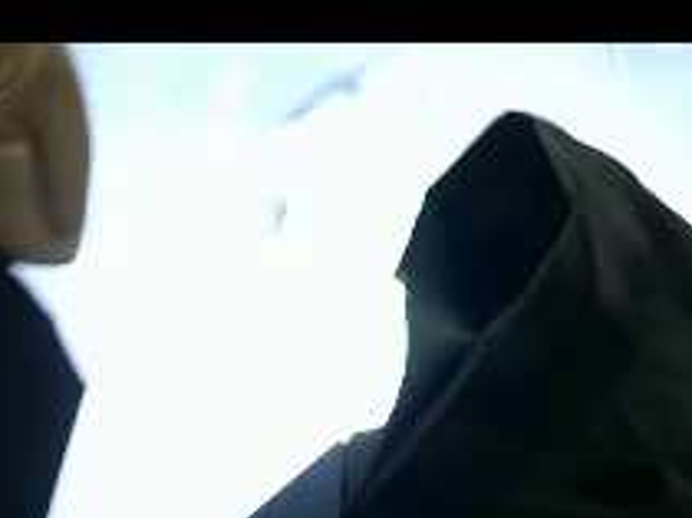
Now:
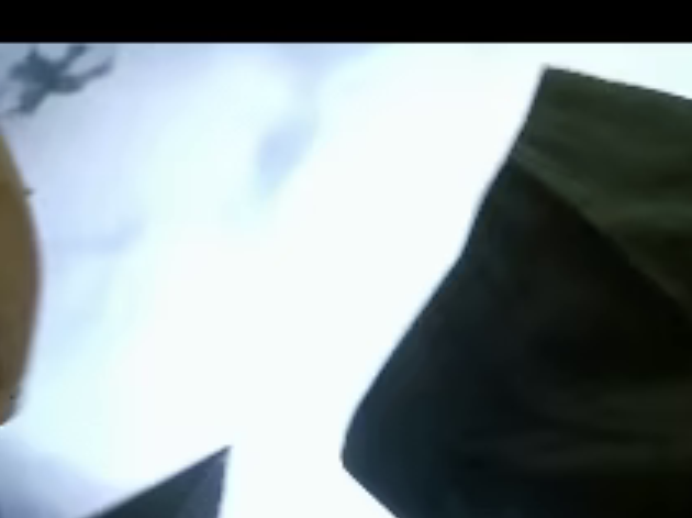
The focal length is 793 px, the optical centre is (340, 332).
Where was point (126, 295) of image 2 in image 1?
[174, 165]
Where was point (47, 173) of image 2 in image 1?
[100, 66]
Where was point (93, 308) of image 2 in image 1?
[145, 175]
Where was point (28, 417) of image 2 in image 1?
[91, 260]
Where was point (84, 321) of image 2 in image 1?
[137, 185]
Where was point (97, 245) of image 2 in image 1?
[147, 125]
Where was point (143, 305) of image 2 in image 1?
[188, 172]
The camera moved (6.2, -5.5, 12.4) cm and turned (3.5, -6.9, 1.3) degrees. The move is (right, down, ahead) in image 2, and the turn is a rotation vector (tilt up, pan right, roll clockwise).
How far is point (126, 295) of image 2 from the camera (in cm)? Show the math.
Same point in image 1: (174, 165)
Lens distortion: small
Corrected for the turn = (174, 165) rotated by (-3.5, 6.9, -1.3) degrees = (270, 220)
Shift in x = 270 - 126 = 144 px
Pixels from centre = 270 - 340 = -70 px
Depth = (focal length × move right - pixels from centre × move ahead) / shift = (793 × 6.2 - (-70) × 12.4) / 144 = (4916.6 - (-868)) / 144 = 5784.6 / 144 = 40.2 cm
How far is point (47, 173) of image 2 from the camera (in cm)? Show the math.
Same point in image 1: (100, 66)
Lens distortion: small
Corrected for the turn = (100, 66) rotated by (-3.5, 6.9, -1.3) degrees = (199, 130)
Shift in x = 199 - 47 = 152 px
Pixels from centre = 199 - 340 = -141 px
Depth = (focal length × move right - pixels from centre × move ahead) / shift = (793 × 6.2 - (-141) × 12.4) / 152 = (4916.6 - (-1748.4)) / 152 = 6665 / 152 = 43.8 cm
